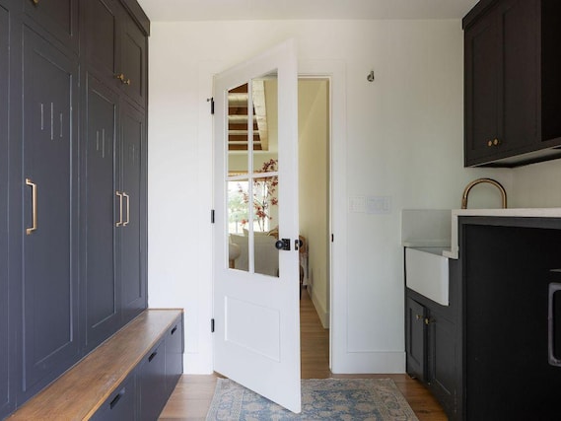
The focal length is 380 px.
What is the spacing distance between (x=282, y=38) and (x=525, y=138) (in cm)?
165

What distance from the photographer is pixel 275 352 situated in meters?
2.23

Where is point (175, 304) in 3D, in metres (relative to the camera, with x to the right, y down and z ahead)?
(-0.75, 0.67, 2.67)

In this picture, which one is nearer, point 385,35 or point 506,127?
point 506,127

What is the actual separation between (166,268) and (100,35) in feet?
4.99

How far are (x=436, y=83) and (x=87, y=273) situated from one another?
252 cm

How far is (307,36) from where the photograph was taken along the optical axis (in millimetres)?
2657

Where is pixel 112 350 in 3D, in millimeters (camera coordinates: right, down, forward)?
(-833, 695, 1853)

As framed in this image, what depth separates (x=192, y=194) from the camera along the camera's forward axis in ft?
8.76

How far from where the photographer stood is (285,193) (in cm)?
217

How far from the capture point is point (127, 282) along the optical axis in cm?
230

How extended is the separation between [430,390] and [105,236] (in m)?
2.09

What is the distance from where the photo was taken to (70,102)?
5.35 feet

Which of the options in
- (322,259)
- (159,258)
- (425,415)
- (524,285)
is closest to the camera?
(524,285)

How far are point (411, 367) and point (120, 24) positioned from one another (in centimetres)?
286

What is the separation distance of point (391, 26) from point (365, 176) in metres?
1.08

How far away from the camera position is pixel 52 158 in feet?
4.88

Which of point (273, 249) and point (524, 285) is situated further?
point (273, 249)

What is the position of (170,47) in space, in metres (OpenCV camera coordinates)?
(-0.79, -1.16, 2.67)

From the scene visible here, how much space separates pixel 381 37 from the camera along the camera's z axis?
2677 millimetres

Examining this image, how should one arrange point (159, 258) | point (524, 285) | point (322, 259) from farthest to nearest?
point (322, 259) → point (159, 258) → point (524, 285)

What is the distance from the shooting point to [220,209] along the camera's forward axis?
257 cm
